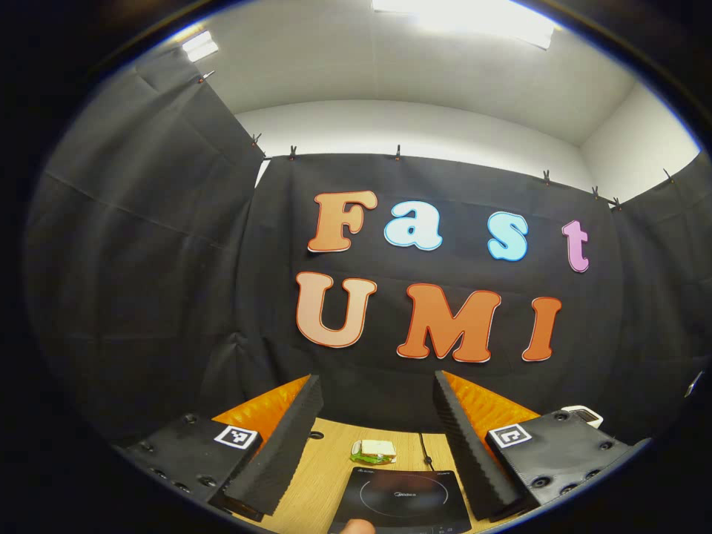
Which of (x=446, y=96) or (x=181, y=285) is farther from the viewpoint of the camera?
(x=446, y=96)

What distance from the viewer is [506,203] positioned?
828 millimetres

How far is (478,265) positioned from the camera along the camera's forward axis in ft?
2.59

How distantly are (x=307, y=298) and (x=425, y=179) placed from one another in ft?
2.50

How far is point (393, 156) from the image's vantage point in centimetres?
104.7

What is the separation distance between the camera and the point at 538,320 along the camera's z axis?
2.197 feet

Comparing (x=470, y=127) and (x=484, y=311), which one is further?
(x=470, y=127)

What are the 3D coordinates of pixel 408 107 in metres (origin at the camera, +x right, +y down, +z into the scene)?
(0.657, -2.451, 2.444)

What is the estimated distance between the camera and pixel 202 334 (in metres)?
0.66

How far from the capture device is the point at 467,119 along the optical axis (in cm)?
226.1

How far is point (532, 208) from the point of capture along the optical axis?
789 mm

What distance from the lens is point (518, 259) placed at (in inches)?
29.80

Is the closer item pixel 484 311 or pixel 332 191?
pixel 484 311

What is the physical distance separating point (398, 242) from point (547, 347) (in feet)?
2.50

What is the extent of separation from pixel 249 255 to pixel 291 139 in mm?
2556

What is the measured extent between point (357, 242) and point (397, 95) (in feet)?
9.84

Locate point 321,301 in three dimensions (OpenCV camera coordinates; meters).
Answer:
(-0.131, 0.147, 0.878)

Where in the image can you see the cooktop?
[406, 501]
